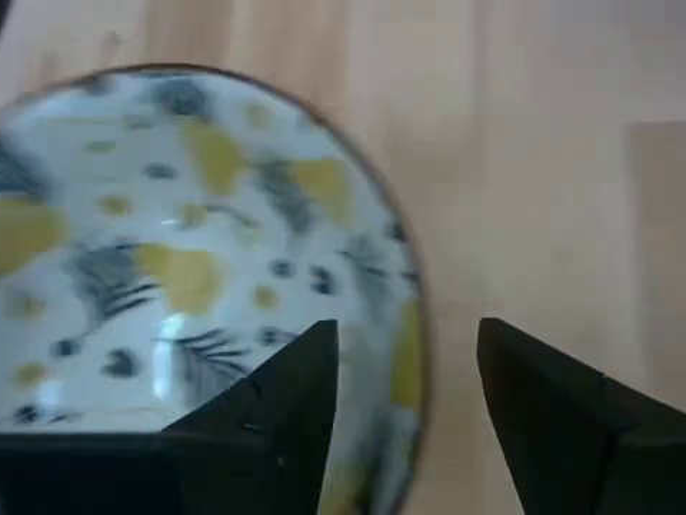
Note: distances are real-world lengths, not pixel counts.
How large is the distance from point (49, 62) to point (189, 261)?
110 millimetres

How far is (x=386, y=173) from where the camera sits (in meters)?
0.148

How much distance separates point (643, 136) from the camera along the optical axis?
134 mm

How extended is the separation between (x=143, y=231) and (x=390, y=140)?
8.7cm

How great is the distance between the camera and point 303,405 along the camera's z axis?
0.229 feet

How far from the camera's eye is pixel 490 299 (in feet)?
0.430

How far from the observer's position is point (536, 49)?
149 mm

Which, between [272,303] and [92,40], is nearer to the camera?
[272,303]

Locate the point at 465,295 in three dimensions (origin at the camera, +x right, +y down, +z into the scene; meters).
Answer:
(0.036, 0.011, 0.133)

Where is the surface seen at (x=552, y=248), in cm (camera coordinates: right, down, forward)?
(6.1, -0.3, 13.1)

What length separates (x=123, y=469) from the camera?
36 millimetres

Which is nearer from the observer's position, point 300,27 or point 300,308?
point 300,308

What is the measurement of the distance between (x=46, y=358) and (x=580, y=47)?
19.9 centimetres

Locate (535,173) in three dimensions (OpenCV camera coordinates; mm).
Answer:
(59, -26, 138)

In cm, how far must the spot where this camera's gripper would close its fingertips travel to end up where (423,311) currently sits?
2.7

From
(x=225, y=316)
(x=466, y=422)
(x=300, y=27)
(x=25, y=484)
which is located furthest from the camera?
(x=300, y=27)

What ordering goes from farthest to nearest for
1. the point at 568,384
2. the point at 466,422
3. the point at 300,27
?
the point at 300,27
the point at 466,422
the point at 568,384

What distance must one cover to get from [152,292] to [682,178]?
16.6 centimetres

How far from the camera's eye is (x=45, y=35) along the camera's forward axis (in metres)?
0.196

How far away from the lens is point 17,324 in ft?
0.501

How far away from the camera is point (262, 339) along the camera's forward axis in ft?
0.464

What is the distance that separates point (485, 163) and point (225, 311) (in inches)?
3.68

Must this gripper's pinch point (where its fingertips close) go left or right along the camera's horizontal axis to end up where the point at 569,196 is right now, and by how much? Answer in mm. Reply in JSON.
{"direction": "right", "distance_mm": 51}

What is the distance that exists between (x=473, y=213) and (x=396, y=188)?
25 millimetres

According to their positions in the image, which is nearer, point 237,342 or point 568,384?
point 568,384

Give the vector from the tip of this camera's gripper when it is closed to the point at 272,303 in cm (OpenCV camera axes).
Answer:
(-3.8, -0.6, 3.5)

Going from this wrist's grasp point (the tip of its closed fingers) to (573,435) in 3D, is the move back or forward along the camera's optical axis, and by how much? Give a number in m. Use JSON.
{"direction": "back", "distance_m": 0.044}
